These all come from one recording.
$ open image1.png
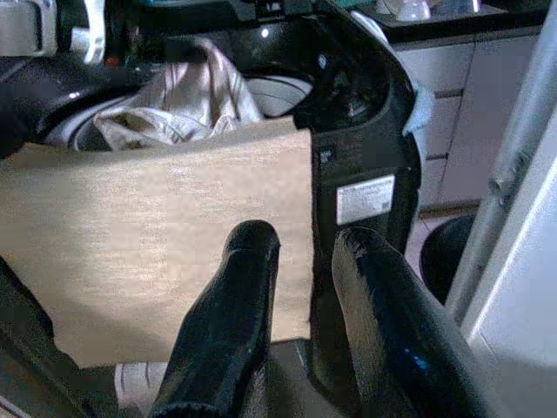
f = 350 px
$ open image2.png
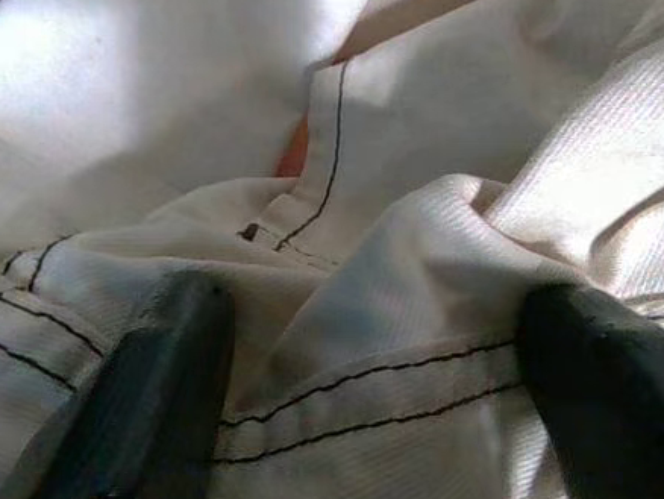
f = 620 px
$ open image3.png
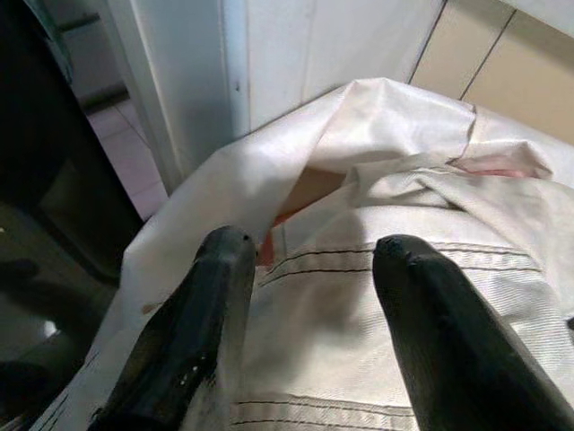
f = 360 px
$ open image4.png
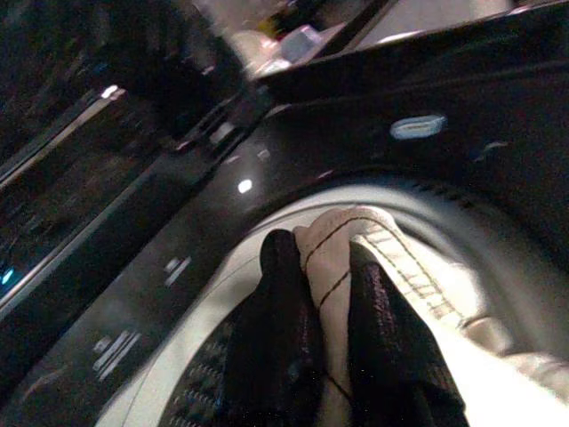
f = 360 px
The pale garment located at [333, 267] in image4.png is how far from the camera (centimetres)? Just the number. 7.5
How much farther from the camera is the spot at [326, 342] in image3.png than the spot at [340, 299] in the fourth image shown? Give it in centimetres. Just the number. 5.4
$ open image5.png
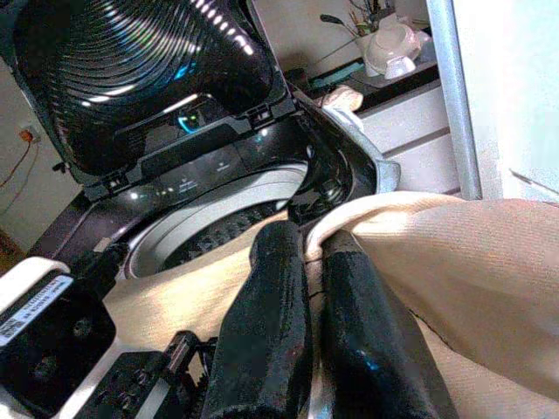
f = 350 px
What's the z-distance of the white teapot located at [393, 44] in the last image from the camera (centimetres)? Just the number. 92.3
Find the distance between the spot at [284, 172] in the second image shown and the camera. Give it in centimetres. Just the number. 15.5
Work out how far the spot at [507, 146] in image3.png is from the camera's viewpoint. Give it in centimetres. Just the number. 22.7
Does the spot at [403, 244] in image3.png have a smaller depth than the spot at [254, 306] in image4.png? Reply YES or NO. NO
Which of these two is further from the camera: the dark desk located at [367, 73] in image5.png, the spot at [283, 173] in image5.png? dark desk located at [367, 73] in image5.png
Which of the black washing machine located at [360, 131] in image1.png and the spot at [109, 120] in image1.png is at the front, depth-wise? black washing machine located at [360, 131] in image1.png
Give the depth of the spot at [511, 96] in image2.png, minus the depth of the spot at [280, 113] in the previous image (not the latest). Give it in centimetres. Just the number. -31.3
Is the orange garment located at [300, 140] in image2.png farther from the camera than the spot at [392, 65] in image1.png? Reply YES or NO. NO
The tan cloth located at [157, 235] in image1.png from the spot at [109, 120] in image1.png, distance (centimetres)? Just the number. 13.7
